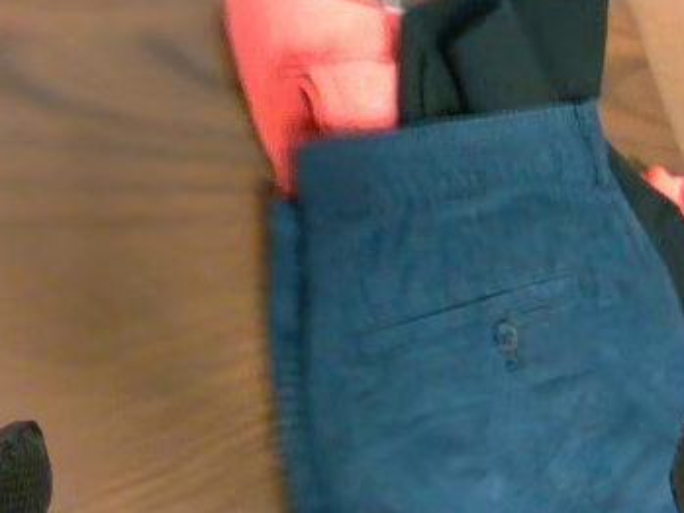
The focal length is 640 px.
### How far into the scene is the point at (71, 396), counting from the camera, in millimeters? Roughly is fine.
244

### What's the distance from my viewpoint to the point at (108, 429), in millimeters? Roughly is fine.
247

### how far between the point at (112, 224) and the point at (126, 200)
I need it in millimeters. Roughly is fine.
12

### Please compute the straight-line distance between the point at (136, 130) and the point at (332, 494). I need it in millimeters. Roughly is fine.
180

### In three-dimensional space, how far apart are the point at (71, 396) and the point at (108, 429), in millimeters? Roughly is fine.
19

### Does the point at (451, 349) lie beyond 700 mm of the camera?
No

